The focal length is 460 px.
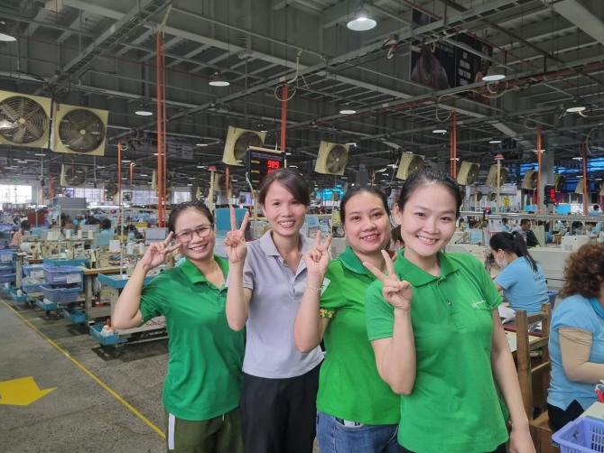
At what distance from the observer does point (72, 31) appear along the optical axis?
711 cm

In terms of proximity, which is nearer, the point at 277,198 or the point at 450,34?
the point at 277,198

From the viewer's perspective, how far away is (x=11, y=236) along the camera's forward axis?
14062 millimetres

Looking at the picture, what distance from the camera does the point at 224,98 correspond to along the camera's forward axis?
10.3 metres

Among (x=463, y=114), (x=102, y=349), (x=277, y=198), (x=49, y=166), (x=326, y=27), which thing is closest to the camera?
(x=277, y=198)

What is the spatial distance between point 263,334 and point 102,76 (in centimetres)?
1011

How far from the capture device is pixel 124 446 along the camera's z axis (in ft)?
11.0

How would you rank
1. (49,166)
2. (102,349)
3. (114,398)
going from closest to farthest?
(114,398) < (102,349) < (49,166)

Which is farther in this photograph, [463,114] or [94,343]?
[463,114]

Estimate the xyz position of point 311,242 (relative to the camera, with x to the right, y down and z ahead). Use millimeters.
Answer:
(38, 66, 1939)

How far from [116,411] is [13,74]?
23.9 ft

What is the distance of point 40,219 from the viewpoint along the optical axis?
1676 centimetres

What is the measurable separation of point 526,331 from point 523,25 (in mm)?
7324

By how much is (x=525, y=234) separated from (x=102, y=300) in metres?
7.48

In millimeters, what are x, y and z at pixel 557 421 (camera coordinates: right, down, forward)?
(1262, 965, 2281)

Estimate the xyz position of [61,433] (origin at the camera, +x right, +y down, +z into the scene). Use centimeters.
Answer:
(-184, 159, 354)

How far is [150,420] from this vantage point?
375cm

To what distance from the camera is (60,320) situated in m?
7.09

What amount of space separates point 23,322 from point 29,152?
50.7 ft

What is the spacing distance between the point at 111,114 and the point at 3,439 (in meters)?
10.9

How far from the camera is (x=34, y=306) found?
8050 millimetres

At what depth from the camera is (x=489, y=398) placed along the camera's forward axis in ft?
4.32
